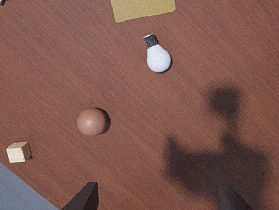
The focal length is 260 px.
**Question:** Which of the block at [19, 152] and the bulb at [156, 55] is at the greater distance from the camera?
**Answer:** The block is more distant.

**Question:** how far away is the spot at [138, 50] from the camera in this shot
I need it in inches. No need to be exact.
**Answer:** Its depth is about 15 inches.

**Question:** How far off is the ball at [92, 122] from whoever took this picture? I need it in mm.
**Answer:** Estimated at 369 millimetres.

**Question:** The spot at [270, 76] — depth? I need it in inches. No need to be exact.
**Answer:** It's about 15 inches away.

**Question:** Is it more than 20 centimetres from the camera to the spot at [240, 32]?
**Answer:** Yep

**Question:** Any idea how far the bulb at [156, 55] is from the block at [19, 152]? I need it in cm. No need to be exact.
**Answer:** Approximately 26 centimetres.

